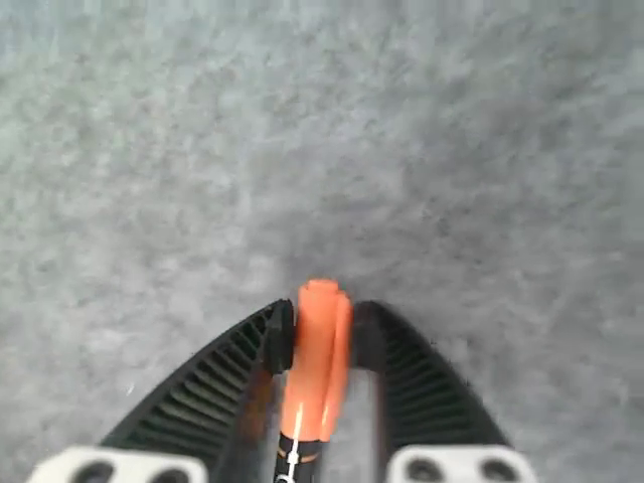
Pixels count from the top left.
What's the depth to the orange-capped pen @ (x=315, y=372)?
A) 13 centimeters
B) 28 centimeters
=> A)
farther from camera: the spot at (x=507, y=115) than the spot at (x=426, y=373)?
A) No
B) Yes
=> B)
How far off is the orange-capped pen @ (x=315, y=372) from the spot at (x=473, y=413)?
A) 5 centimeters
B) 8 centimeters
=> A)
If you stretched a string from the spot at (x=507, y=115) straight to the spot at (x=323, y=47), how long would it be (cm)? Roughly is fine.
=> 6 centimeters.
